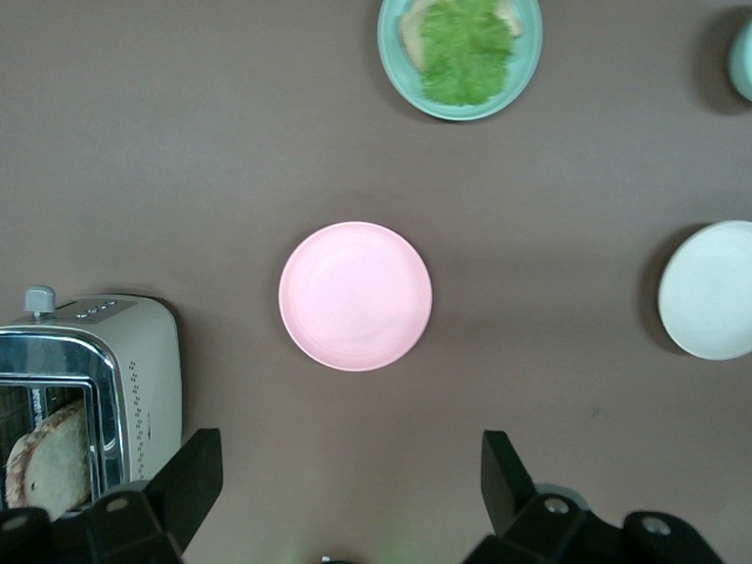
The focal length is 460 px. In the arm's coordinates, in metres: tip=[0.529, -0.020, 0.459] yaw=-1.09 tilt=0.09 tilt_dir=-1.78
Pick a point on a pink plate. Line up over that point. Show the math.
Pink plate: pixel (356, 282)
Where the gripper would land: (349, 286)
Error right in the picture ≈ 0.010 m
Error up in the picture ≈ 0.005 m
Picture right, in the arm's axes = (cos(yaw), sin(yaw)) = (cos(-1.09), sin(-1.09)) = (0.462, -0.887)
Picture up, in the arm's axes = (-sin(yaw), cos(yaw)) = (0.887, 0.462)
Move = error right × picture right + error up × picture up = 0.010 × (0.462, -0.887) + 0.005 × (0.887, 0.462) = (0.009, -0.007) m
Goal = tip + move = (0.529, -0.020) + (0.009, -0.007) = (0.538, -0.027) m
Length of the move = √(0.009² + (-0.007)²) = 0.011 m
Lined up already (within 0.02 m)? 0.011 < 0.02, so yes
